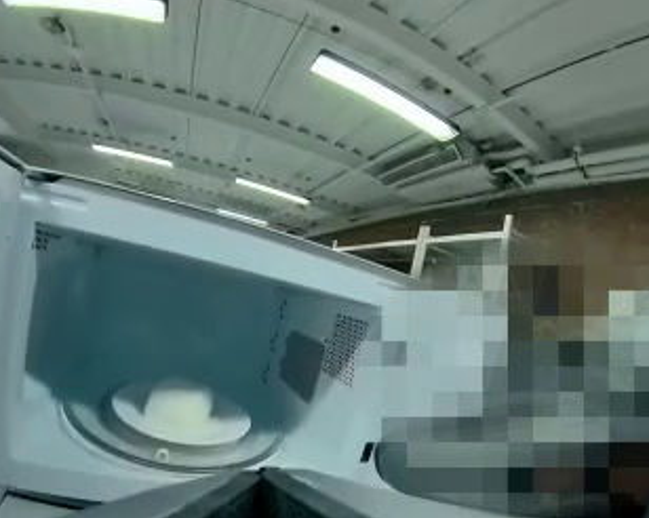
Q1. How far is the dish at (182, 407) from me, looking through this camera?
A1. about 265 millimetres

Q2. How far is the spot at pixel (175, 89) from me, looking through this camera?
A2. about 3126 millimetres

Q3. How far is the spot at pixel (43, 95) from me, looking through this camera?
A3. about 2829 millimetres

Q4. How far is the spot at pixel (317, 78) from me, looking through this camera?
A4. about 2779 millimetres

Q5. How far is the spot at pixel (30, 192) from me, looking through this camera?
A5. about 147 millimetres

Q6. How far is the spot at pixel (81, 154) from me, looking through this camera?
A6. about 4009 millimetres

